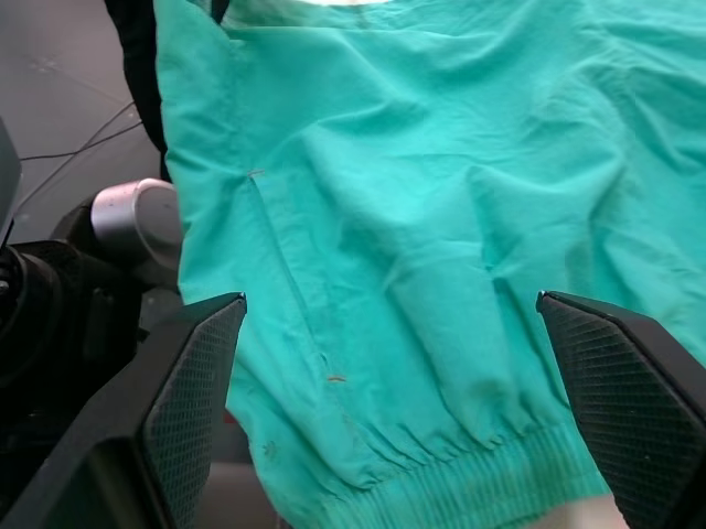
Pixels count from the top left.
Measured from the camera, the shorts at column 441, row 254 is 7 inches away.
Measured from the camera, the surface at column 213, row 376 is 3 inches away.
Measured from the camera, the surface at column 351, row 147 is 8 inches away.
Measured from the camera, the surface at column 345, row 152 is 8 inches away.
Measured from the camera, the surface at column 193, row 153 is 8 inches away.
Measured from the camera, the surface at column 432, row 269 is 6 inches away.
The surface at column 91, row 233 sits 14 inches from the camera.
